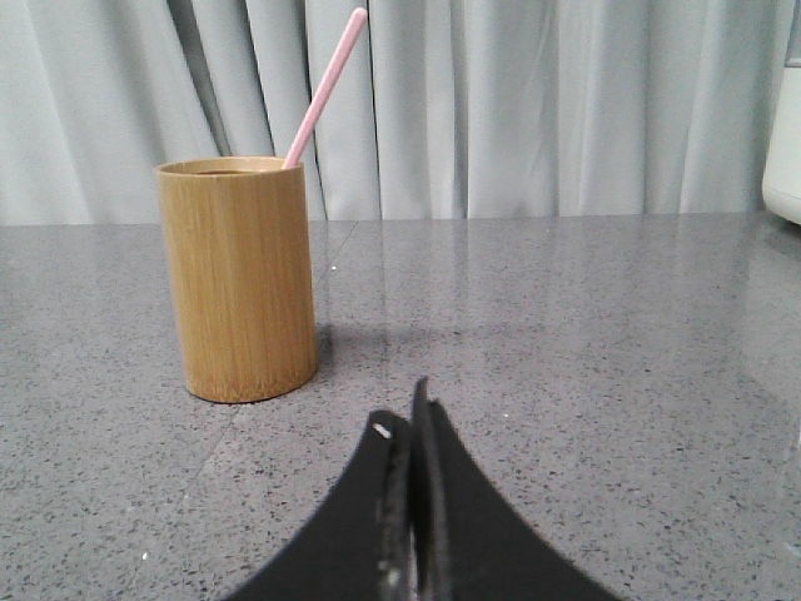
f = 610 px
Operator: In which direction, left or right, would the yellow-brown bamboo holder at [234, 226] travel across the frame if it were brought toward the middle?
Robot: Right.
Operator: Would a small pan to the left move the yellow-brown bamboo holder at [234, 226] closer to the edge of the picture?
Robot: No.
